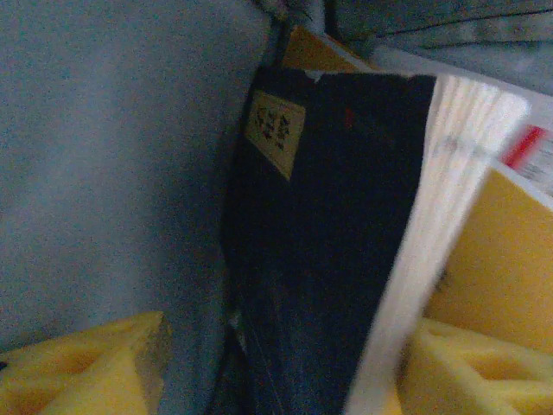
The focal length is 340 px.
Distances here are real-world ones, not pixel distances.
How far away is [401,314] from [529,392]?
0.98 inches

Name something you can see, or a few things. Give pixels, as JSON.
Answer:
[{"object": "dark-covered book", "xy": [346, 216]}]

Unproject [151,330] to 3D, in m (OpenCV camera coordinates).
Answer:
(-0.030, 0.030, 0.081)

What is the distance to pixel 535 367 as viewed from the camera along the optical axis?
0.063 m

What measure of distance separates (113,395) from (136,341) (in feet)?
0.039

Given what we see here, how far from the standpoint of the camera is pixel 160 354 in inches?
3.43

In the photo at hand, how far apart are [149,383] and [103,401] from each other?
22 millimetres

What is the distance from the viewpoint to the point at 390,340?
0.077 m

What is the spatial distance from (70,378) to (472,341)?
80 mm

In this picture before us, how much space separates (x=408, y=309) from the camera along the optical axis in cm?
7.6

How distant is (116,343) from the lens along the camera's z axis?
72 millimetres

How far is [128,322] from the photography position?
0.082 m

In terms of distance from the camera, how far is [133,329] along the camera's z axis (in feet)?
0.258

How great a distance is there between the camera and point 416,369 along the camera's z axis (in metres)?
0.077

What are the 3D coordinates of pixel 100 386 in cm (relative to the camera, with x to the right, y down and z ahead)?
(-3.1, 3.2, 6.0)
